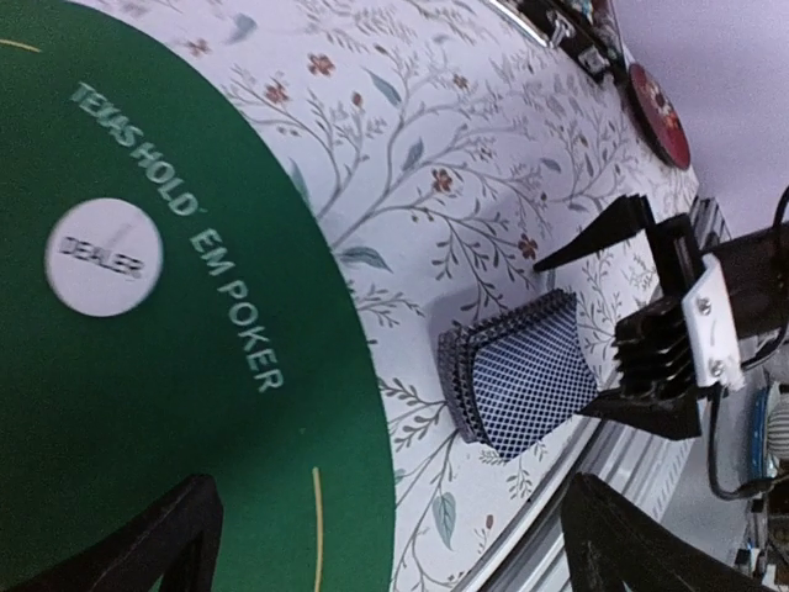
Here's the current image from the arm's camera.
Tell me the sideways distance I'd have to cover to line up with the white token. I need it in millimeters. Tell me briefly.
Maybe 112 mm to the left.

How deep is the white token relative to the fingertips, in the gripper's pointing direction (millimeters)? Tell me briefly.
Close to 69 mm.

